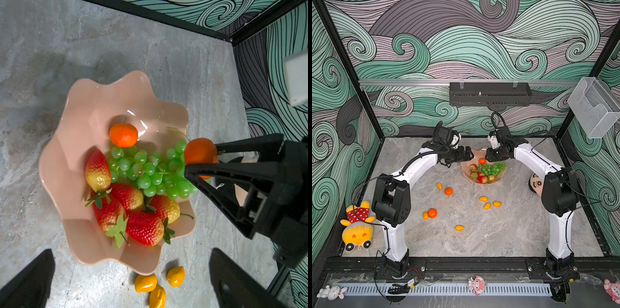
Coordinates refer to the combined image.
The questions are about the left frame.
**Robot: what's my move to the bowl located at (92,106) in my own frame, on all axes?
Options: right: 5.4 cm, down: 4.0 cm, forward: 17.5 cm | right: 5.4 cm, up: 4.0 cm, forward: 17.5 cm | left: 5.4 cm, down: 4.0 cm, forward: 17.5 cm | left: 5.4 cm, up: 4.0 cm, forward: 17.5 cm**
left: 5.4 cm, up: 4.0 cm, forward: 17.5 cm

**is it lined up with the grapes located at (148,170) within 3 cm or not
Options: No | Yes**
No

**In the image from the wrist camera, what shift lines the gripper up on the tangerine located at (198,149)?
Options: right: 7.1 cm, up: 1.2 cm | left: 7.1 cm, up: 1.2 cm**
right: 7.1 cm, up: 1.2 cm

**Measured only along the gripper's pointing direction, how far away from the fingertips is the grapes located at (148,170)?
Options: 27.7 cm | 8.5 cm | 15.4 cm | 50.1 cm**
15.4 cm

